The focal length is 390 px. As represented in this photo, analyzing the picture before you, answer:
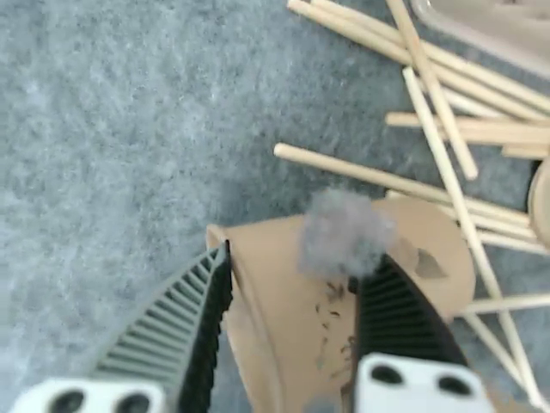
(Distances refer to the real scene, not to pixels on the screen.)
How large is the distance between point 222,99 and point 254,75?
0.051 ft

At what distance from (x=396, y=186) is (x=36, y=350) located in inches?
6.78

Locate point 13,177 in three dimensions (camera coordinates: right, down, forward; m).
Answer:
(-0.099, -0.010, 0.152)

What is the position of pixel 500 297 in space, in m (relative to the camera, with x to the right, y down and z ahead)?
(0.108, 0.043, 0.182)

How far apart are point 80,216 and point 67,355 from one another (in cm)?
6.6

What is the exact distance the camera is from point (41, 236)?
16.0 cm

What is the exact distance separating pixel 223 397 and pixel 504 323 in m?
0.137

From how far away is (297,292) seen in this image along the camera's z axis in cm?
11.8

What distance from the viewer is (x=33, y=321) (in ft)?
0.555

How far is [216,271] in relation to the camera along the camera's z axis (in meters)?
0.116

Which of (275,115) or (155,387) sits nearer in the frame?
(155,387)

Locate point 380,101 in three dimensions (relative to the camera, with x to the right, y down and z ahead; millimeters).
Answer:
(46, -42, 159)

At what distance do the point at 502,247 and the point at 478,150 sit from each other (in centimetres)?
4.7

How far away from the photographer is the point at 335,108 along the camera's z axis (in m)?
0.157

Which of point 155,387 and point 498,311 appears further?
point 498,311

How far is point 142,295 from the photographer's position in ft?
0.557

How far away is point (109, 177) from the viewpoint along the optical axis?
15.6cm

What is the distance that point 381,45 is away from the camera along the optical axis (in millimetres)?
151

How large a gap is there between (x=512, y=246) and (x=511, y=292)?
25 millimetres

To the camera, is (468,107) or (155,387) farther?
(468,107)

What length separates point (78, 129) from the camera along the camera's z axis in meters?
0.150
